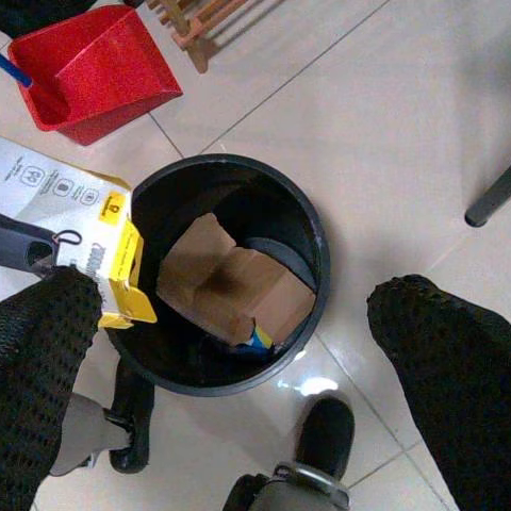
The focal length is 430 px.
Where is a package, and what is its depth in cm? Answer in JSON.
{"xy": [228, 287], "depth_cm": 60.9}
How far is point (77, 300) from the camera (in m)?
0.09
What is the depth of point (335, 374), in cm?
59.7
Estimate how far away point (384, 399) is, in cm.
57.3
